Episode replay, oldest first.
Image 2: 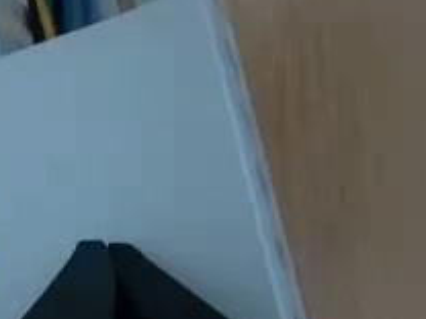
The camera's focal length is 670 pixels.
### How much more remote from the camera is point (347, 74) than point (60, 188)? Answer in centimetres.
5.3

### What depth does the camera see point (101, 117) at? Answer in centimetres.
11.1

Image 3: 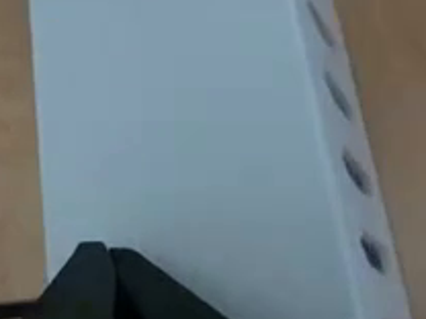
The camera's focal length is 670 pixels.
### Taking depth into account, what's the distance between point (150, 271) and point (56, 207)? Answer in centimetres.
2.5

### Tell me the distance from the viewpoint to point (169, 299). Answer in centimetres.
8.6

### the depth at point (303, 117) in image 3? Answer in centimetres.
10.4

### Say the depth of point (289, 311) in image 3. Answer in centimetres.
9.6

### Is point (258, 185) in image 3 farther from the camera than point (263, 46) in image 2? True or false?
False.

